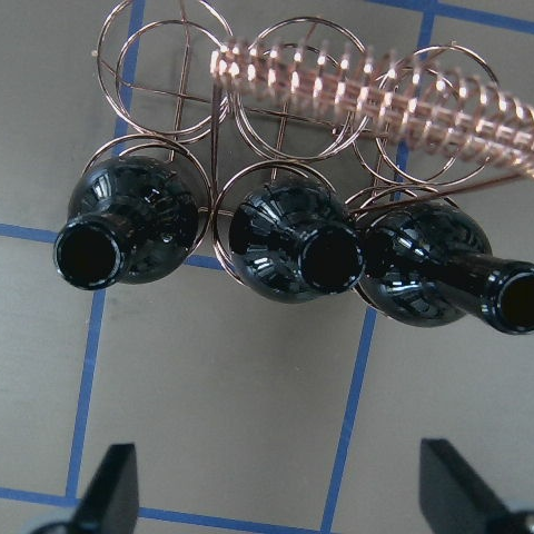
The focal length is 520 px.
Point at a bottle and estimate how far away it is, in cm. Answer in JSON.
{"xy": [129, 233], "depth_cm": 19.7}
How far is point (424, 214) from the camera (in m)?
0.287
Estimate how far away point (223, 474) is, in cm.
47.5
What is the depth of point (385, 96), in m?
0.120
